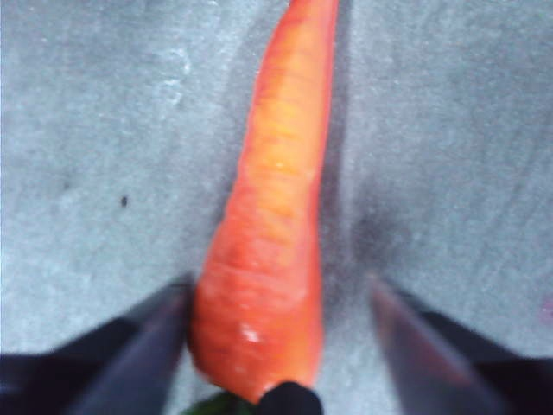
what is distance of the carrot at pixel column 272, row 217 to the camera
10.6 centimeters
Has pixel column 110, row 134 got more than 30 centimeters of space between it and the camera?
no
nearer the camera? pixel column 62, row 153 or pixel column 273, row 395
pixel column 273, row 395
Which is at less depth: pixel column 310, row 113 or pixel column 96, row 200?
pixel column 310, row 113
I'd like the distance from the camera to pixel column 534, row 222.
13.8 centimeters
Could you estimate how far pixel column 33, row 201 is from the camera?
15.5 centimeters
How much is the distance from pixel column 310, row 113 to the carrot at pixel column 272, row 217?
3.6 centimeters
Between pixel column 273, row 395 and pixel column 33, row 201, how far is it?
12.7 centimeters
